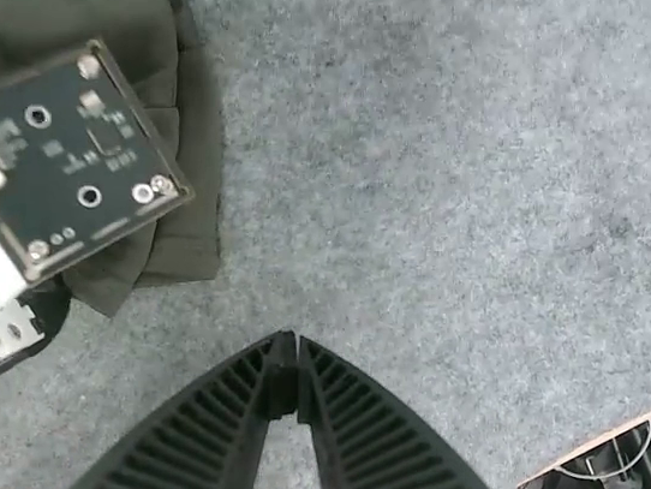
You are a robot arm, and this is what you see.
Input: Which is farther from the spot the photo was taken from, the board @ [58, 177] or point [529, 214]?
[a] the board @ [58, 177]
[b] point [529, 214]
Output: b
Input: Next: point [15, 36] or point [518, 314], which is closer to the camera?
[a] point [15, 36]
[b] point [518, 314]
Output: a
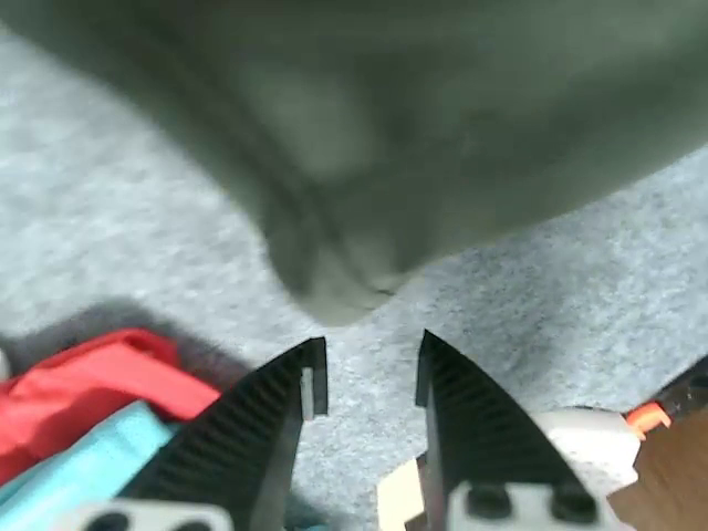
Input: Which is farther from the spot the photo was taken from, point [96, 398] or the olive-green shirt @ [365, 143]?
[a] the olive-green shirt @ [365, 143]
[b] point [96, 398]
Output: b
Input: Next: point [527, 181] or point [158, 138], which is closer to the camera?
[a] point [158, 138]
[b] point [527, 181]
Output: a
